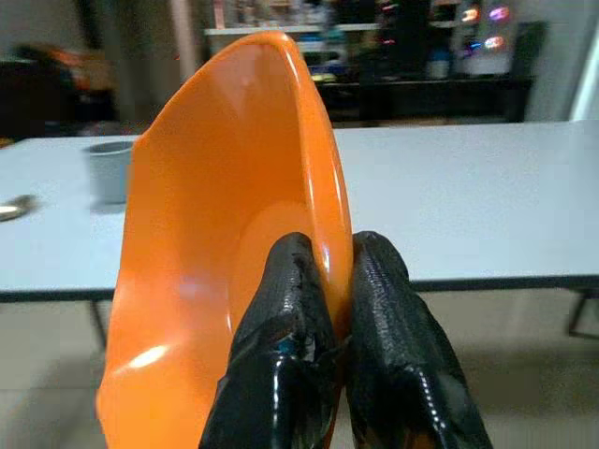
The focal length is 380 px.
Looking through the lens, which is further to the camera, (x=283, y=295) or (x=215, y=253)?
(x=215, y=253)

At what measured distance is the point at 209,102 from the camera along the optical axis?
16.6 cm

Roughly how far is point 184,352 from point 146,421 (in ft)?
0.117

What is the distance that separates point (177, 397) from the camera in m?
0.190

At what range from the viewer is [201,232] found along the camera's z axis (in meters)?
0.208

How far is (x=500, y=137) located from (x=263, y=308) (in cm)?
95.0

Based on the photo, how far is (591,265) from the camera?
1.199 feet

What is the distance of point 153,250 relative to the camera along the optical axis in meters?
0.215

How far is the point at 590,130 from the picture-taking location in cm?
89.1

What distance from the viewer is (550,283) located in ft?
1.160

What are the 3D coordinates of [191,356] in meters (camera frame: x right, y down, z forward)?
(-0.056, 0.072, 0.202)

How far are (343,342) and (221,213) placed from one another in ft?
0.455

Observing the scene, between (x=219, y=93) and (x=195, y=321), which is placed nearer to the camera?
(x=219, y=93)

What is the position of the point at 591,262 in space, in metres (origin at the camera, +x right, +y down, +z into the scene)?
(0.293, 0.039, 0.371)

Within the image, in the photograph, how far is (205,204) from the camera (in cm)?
20.2

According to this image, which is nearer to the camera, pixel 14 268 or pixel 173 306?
pixel 173 306

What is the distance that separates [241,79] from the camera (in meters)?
0.144

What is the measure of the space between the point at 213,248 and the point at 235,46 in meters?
0.109

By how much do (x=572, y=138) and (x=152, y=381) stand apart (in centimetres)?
99.6

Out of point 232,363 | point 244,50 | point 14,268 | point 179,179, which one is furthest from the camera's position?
point 14,268

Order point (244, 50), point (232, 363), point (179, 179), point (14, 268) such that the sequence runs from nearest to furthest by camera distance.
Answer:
point (232, 363), point (244, 50), point (179, 179), point (14, 268)

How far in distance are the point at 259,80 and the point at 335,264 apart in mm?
88

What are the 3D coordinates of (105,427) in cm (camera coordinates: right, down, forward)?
(-9.2, 9.9, 18.3)
